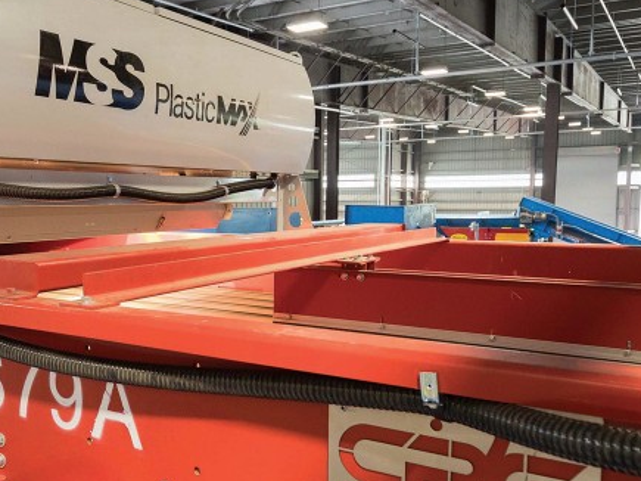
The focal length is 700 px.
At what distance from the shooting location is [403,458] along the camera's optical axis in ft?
3.89

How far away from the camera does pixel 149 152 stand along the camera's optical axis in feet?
8.76

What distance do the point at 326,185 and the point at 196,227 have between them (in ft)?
37.9

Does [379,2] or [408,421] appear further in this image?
[379,2]

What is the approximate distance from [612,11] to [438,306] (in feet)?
37.6

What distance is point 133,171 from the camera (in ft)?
9.02

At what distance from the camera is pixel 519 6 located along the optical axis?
8901mm

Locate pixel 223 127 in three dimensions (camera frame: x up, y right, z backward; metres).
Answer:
(0.49, -0.44, -3.09)

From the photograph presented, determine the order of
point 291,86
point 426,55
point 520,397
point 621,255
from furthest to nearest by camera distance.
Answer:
1. point 426,55
2. point 291,86
3. point 621,255
4. point 520,397

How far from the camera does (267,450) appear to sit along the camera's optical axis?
4.28ft

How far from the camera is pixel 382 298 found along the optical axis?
1558mm

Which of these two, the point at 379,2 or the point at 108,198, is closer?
the point at 108,198

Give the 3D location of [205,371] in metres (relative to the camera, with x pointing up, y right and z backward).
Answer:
(-0.25, -0.22, -1.31)

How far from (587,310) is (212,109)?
1.93 metres

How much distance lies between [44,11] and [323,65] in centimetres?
1109

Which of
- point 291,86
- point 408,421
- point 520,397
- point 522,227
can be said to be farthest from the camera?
point 522,227

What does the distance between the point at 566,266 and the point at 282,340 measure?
1478mm

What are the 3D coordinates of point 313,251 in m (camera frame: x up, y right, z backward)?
(-0.04, -0.03, -2.07)

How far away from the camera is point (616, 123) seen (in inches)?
787

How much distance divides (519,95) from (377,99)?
19.4ft

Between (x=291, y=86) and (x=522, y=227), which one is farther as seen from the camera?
(x=522, y=227)

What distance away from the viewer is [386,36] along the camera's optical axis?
12.5 m

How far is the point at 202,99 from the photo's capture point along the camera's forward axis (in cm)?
291
